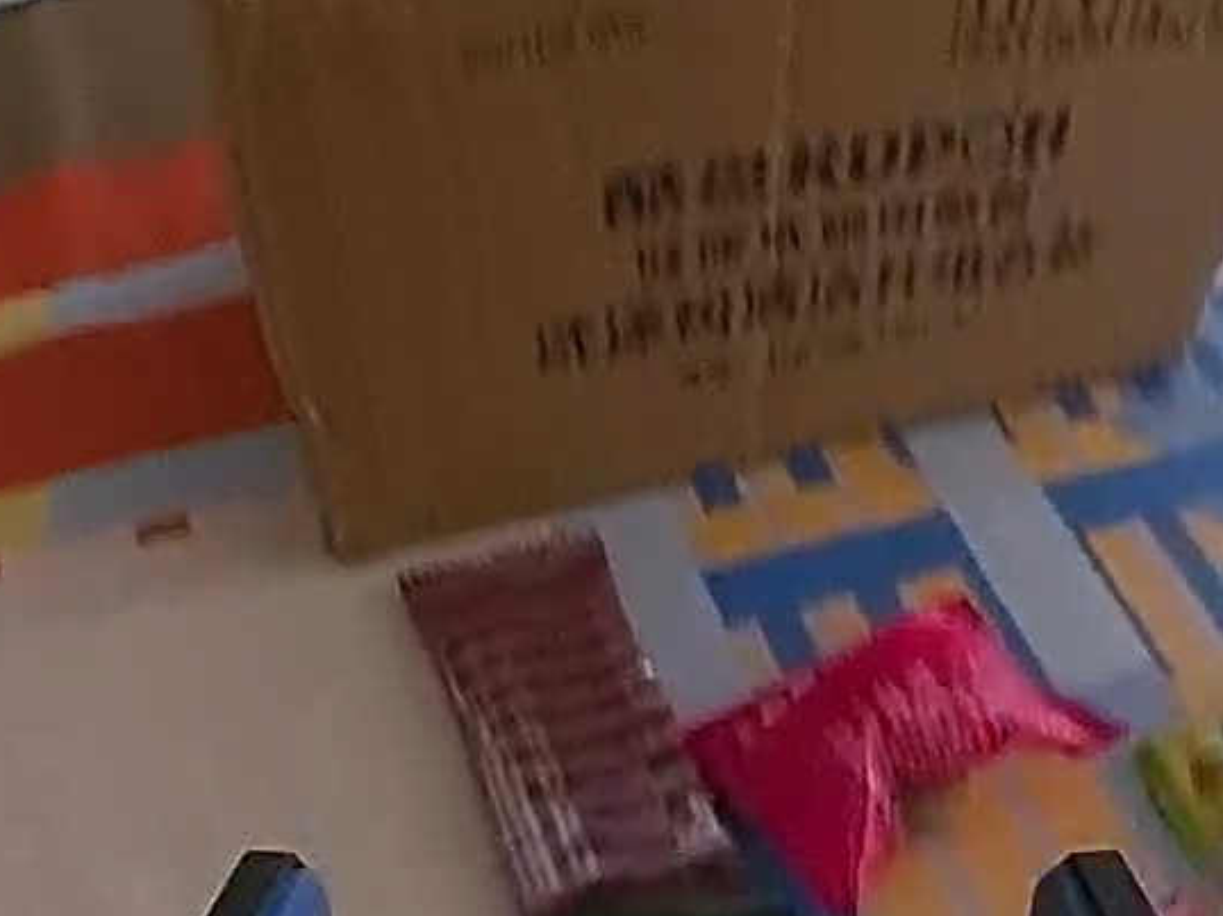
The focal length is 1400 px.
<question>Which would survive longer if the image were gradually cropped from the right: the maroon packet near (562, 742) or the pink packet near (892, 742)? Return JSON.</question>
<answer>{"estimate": "the maroon packet"}</answer>
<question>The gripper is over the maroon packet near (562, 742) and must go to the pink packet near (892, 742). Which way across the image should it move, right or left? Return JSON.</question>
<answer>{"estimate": "right"}</answer>
